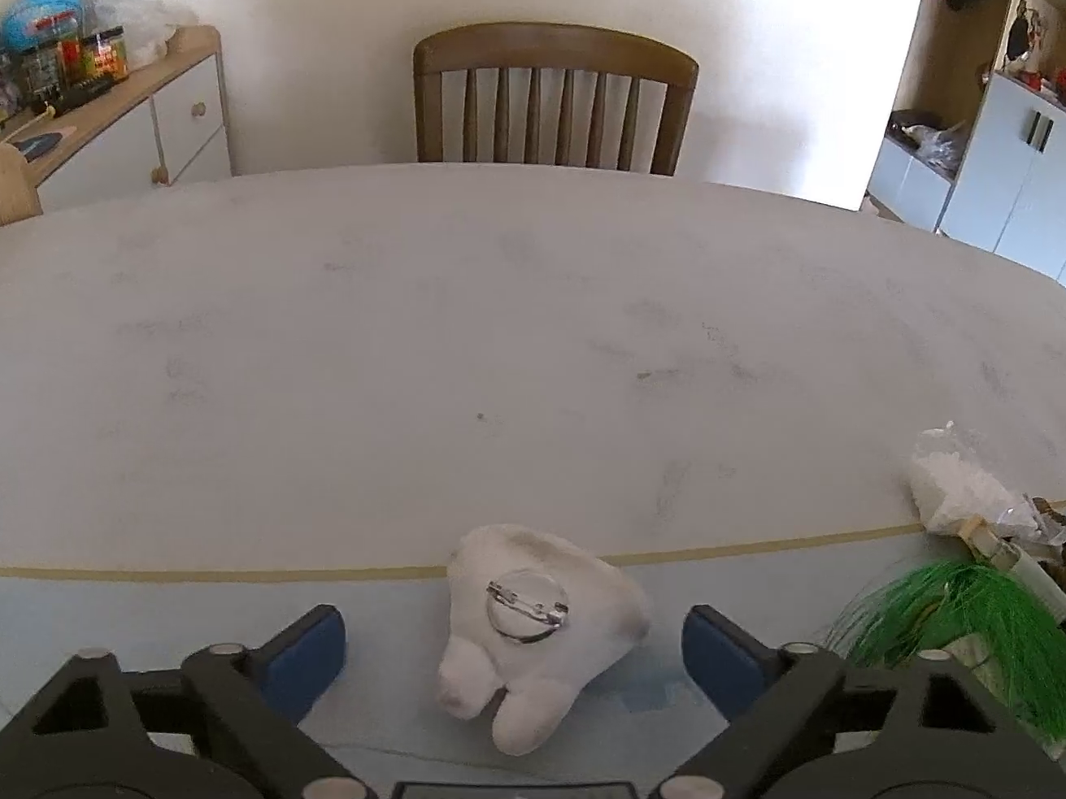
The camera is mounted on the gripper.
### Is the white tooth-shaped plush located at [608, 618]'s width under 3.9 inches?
yes

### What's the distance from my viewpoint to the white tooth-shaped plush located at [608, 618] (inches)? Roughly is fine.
roughly 6 inches

